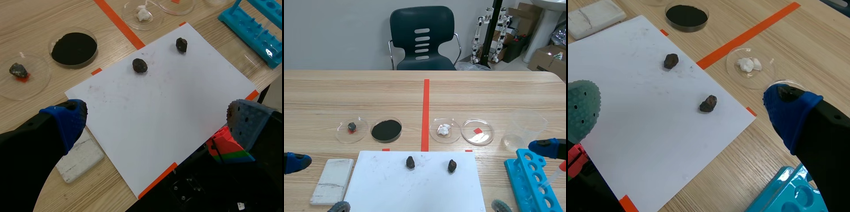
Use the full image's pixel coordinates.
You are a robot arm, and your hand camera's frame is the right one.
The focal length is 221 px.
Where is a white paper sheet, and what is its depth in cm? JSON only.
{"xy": [633, 105], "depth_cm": 32.0}
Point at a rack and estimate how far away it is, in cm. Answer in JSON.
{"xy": [784, 200], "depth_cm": 20.2}
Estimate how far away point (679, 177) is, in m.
0.271
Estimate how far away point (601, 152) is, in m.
0.277
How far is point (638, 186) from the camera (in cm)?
26.0
